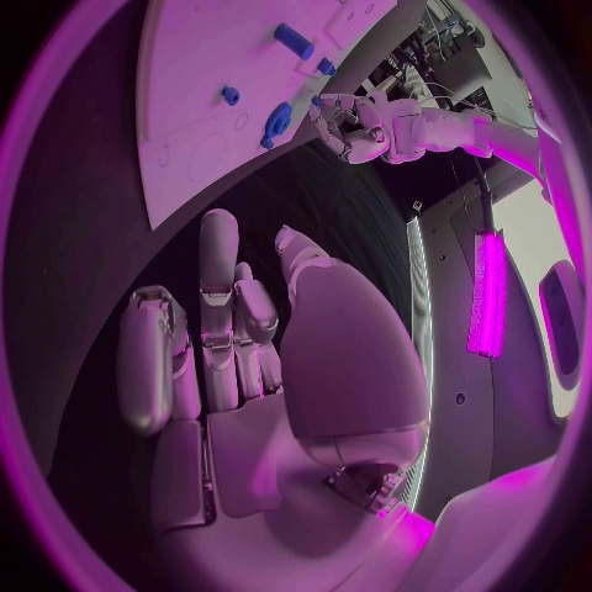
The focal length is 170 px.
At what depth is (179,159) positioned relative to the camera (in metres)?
0.148

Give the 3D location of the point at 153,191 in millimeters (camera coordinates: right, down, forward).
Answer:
(-162, -97, 142)

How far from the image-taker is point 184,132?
126 millimetres

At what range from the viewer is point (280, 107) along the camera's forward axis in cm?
22.9

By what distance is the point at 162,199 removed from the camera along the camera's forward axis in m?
0.163

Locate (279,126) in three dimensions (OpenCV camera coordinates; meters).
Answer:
(-0.023, -0.257, 0.255)

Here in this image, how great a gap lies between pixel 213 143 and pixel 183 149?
0.176 feet

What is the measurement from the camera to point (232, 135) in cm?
19.9

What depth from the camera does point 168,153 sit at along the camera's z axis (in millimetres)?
127

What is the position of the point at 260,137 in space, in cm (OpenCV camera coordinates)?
(-5.9, -24.4, 26.5)

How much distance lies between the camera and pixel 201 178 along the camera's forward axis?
210 mm

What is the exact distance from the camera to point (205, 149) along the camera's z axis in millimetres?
176

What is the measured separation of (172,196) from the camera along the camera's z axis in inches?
7.01
